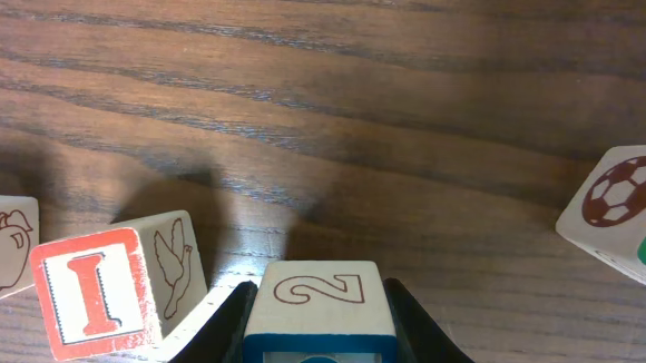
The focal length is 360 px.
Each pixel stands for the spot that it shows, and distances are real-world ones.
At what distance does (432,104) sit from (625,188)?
0.171 feet

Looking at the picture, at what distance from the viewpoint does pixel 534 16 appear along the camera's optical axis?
10.5 centimetres

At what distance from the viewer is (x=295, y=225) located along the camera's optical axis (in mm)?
113

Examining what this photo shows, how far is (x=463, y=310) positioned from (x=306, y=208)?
0.188 ft

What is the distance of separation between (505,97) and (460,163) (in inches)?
0.91

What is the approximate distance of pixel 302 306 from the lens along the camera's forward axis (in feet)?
0.252

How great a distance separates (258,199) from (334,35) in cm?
5.6

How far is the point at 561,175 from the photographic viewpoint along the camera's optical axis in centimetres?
10.7

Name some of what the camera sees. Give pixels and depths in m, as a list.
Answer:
- soccer-ball block (628, 223): 0.084 m

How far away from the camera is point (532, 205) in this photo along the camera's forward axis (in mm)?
109

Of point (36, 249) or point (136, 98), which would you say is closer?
point (36, 249)

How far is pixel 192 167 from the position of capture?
0.114 m

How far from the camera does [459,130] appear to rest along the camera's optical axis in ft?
0.356

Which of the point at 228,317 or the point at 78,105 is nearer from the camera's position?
the point at 228,317

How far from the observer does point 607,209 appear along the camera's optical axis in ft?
0.302

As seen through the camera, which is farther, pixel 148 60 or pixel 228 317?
pixel 148 60

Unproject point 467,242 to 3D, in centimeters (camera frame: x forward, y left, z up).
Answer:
(11.0, -4.4, -1.8)

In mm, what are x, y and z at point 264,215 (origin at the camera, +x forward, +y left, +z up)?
(114, 18, -11)
